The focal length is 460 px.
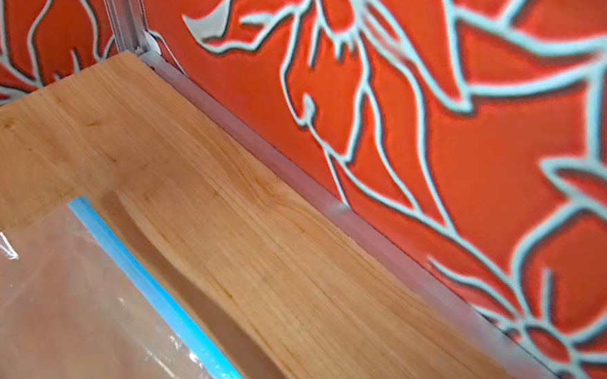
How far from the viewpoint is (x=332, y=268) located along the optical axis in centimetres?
31.9

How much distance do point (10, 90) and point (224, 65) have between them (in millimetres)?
267

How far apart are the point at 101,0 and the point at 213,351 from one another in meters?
0.440

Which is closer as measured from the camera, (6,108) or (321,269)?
(321,269)

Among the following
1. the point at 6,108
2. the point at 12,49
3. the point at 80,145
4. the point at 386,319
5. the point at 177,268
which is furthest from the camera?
the point at 12,49

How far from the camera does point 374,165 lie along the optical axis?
1.109ft

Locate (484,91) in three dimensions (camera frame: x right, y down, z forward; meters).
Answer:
(0.090, -0.046, 0.252)

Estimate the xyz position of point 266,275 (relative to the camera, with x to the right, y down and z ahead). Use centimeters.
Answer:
(-2.8, 5.6, 31.4)

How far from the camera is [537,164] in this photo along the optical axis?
0.810 feet

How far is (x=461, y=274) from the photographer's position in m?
0.319

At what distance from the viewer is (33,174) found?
0.377 metres

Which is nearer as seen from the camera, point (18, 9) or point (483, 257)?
point (483, 257)

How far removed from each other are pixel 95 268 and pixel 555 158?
0.286m

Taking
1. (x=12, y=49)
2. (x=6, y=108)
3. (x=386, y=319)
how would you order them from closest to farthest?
1. (x=386, y=319)
2. (x=6, y=108)
3. (x=12, y=49)

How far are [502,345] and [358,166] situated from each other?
14.3 centimetres

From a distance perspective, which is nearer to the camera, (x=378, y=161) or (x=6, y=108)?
(x=378, y=161)

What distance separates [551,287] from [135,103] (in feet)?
1.228

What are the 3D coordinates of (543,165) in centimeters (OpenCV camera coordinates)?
(11.5, -1.1, 24.5)

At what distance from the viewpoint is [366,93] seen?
1.030 feet

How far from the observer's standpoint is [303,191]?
15.22 inches

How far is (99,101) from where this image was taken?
45.0 centimetres

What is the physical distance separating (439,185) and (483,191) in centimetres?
2.9

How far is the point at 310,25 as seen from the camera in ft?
1.075
